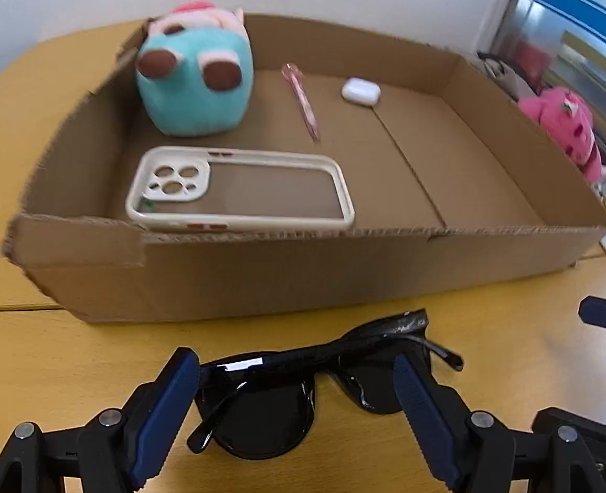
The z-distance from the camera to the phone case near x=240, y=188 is 9 in.
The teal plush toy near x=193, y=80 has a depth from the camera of 8 in.
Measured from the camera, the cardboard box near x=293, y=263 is 5 in away.
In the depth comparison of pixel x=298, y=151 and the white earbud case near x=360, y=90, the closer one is pixel x=298, y=151.
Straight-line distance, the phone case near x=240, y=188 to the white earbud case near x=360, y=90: 9 in.
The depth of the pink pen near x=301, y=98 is 13 in.
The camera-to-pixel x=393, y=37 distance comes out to 14 in.
